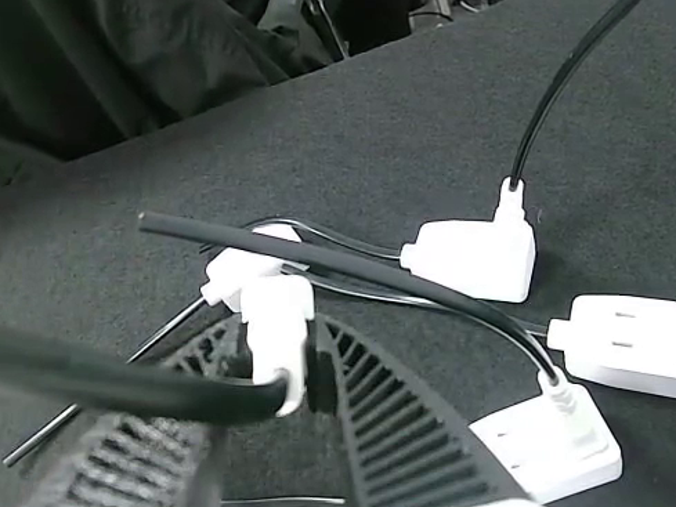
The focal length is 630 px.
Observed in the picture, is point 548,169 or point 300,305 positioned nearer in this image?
point 300,305

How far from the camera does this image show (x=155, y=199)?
0.403 m

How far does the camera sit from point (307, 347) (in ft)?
0.410

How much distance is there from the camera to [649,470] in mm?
207

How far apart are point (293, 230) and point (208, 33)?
0.582 feet

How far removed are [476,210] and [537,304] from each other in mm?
60

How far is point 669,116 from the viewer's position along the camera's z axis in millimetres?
286

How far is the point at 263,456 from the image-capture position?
0.877 ft

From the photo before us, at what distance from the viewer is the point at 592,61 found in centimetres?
32.3

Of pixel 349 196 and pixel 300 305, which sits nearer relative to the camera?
pixel 300 305

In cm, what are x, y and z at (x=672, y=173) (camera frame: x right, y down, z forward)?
(14.1, -3.4, 26.8)

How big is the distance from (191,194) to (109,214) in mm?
65

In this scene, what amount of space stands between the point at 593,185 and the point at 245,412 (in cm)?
22.6

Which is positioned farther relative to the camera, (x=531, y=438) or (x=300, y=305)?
(x=531, y=438)

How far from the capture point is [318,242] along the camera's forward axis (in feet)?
1.072

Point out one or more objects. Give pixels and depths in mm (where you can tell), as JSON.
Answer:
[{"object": "thick black cord", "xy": [71, 375]}, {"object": "flat socket block", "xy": [550, 438], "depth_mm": 203}, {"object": "small white plug", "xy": [235, 274], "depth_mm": 298}, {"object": "angled white plug", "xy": [477, 256], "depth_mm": 254}]

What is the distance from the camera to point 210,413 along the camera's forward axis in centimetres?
9.5

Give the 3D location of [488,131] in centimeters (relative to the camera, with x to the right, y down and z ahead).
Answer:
(7.7, -6.2, 32.4)
